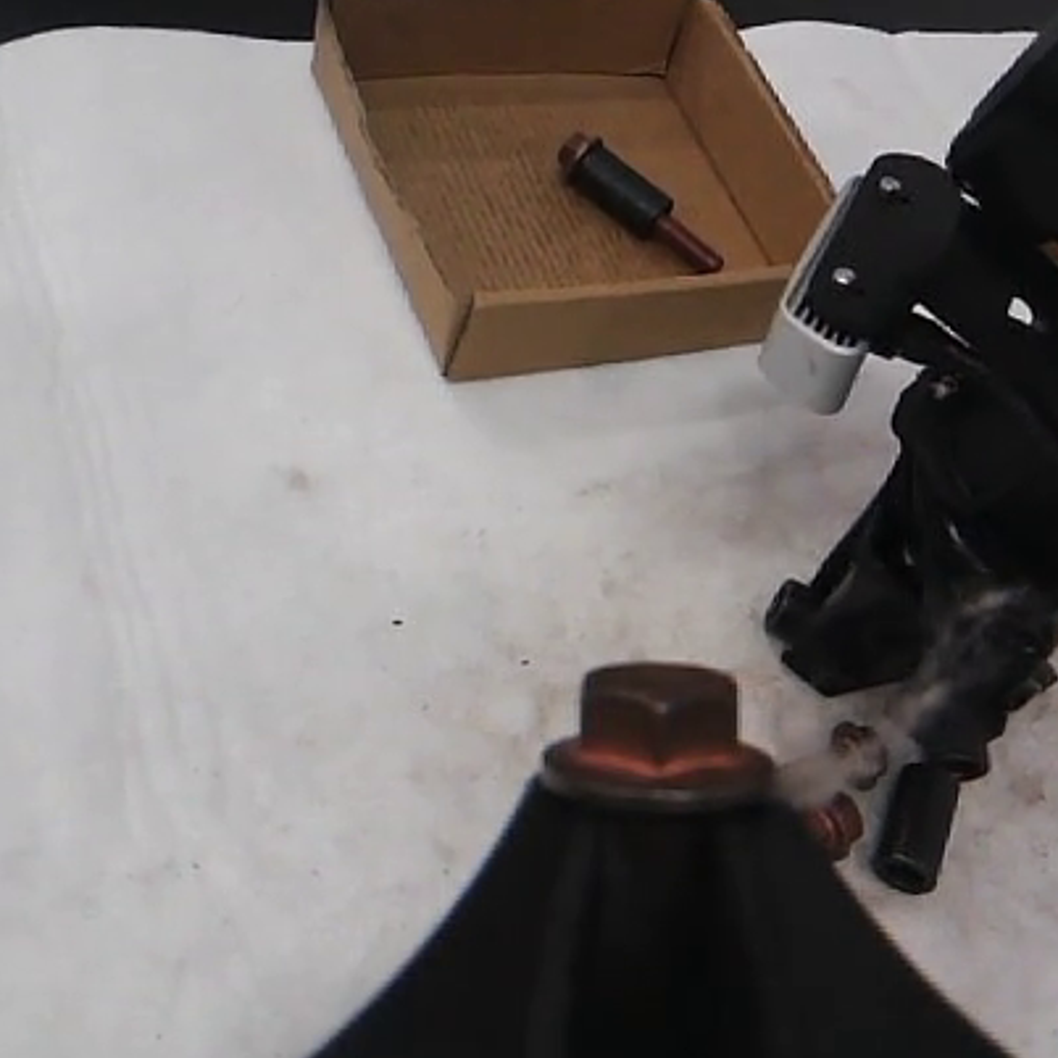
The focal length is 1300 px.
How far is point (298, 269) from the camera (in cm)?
43.1
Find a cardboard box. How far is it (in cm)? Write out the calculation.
Pixel: (456, 77)
Edges: (361, 176), (825, 176)
Size in pixels = 825 − 361 = 464 px
Physical size ≈ 17.1 cm
Depth = focal length × physical size / size in pixels = 1300 × 17.1 / 464 = 47.9 cm
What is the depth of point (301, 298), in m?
0.42
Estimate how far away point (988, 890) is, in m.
0.38
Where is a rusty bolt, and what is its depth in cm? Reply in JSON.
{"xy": [661, 722], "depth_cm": 10.5}
